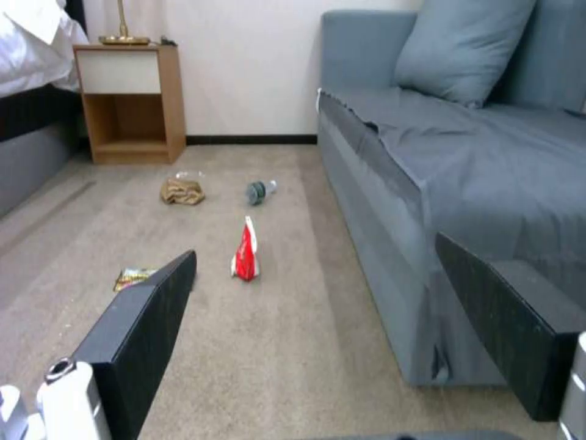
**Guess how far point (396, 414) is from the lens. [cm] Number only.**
52.1

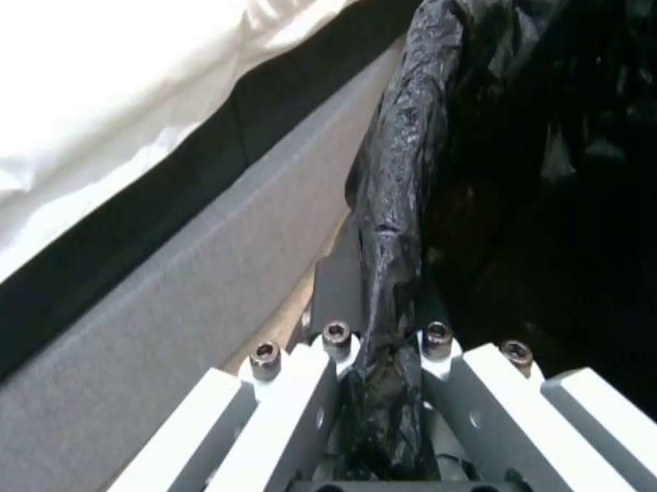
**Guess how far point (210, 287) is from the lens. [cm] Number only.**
48.3

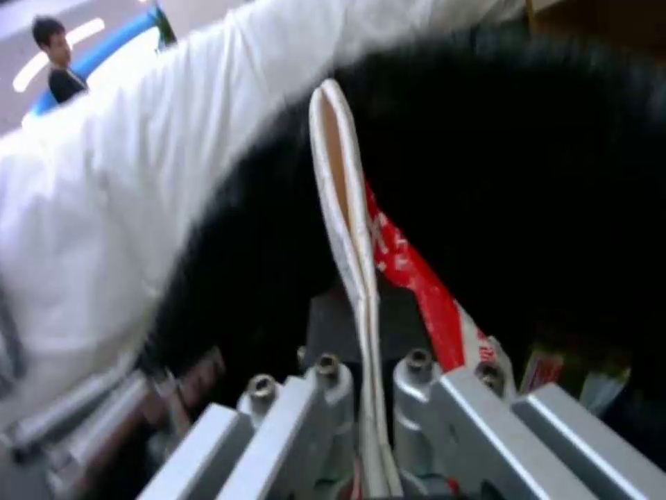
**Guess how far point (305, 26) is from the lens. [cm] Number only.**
56.9

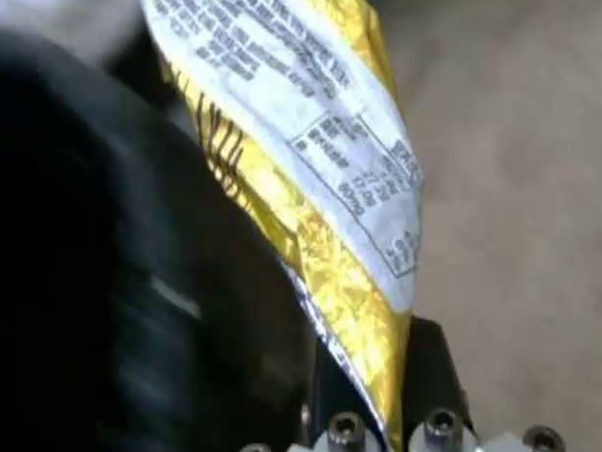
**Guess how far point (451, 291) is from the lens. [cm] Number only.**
50.6

